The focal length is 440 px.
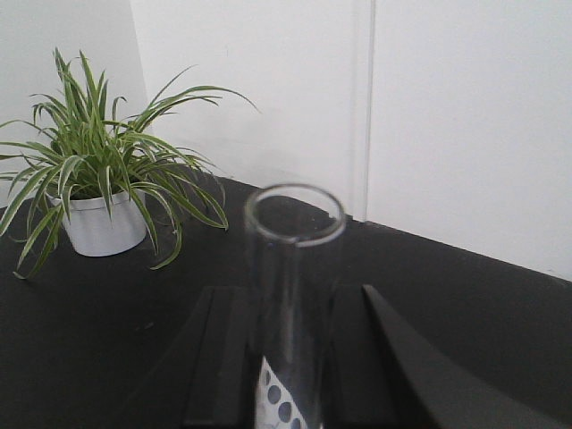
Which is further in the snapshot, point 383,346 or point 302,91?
point 302,91

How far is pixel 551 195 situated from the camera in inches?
27.42

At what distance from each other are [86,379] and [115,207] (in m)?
0.32

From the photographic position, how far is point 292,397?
97 millimetres

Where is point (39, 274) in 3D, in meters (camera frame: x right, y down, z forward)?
(-0.442, 0.134, 0.799)

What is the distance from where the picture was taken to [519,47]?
65.3 cm

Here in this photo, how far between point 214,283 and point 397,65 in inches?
19.53

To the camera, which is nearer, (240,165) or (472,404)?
(472,404)

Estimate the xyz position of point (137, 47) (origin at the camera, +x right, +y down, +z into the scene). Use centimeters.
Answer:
(-41.4, -42.7, 123.7)

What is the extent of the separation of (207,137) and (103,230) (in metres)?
0.45

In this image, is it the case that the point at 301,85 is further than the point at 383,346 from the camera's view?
Yes

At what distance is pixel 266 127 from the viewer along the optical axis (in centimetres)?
103.1

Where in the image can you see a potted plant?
[94,183]

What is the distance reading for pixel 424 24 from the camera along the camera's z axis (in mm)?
727

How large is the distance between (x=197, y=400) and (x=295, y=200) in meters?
0.05

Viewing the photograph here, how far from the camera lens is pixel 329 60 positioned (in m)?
0.86

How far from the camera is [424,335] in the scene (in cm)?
61.8

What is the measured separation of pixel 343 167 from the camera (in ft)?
3.06
